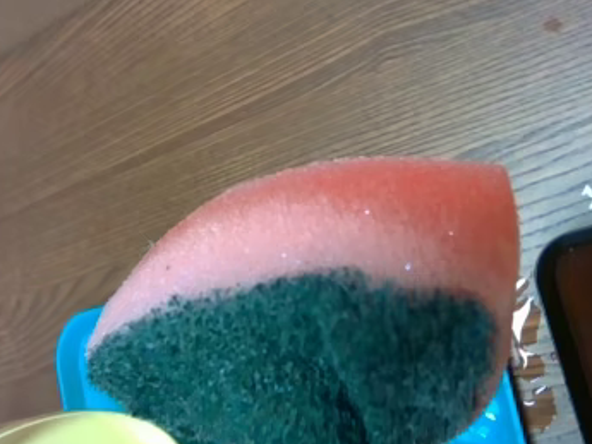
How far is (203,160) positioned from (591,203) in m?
0.308

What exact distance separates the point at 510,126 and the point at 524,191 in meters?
0.044

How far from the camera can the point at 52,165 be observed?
0.585 m

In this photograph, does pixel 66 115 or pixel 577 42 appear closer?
pixel 577 42

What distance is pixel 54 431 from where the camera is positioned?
14.69 inches

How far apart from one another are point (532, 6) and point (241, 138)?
0.241 meters

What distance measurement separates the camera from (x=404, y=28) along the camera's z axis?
0.398 m

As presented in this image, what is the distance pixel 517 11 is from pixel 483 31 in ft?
0.082

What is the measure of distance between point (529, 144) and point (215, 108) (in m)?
0.259

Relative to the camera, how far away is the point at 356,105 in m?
0.416

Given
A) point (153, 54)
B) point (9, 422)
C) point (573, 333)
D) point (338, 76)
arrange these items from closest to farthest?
point (573, 333), point (338, 76), point (153, 54), point (9, 422)

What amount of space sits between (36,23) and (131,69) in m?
0.133

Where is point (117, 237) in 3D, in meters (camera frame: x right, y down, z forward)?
(-0.164, 0.015, 0.536)

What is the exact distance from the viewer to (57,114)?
58.2 cm

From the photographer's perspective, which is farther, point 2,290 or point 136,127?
point 2,290

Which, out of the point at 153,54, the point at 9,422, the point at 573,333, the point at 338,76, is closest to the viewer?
the point at 573,333

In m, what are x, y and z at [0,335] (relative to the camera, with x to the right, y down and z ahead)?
(-0.310, 0.121, 0.618)

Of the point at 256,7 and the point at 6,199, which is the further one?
the point at 6,199

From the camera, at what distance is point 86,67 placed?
562mm

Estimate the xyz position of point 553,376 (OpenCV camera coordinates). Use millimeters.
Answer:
(165, 99, 338)

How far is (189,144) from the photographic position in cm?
49.5

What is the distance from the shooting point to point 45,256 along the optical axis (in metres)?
0.586

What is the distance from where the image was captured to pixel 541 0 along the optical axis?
350 mm
